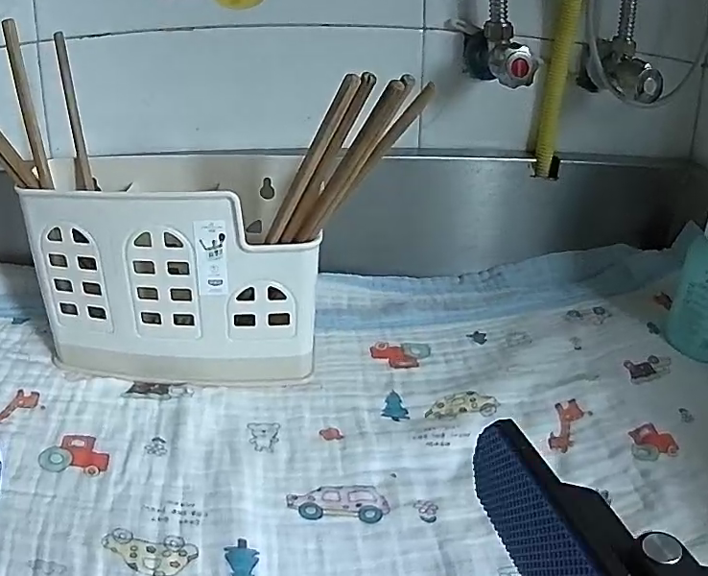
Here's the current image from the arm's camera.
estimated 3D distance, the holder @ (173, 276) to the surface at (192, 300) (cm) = 2.0
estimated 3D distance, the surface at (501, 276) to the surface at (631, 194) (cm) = 16.9
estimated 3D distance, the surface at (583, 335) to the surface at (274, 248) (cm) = 28.1
